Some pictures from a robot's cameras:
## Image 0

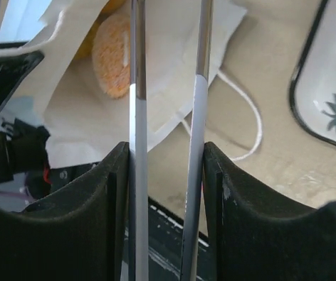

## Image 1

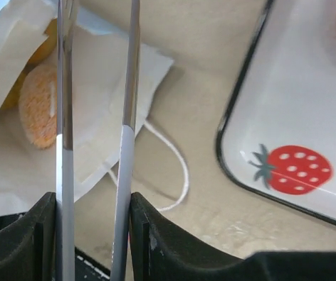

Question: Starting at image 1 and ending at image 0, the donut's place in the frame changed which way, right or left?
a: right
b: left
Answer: a

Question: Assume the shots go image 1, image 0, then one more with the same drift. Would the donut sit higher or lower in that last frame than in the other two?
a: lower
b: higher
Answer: b

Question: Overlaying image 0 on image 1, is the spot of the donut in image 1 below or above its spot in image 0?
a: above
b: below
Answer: b

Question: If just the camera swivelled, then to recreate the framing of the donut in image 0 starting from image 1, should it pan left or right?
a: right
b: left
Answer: b

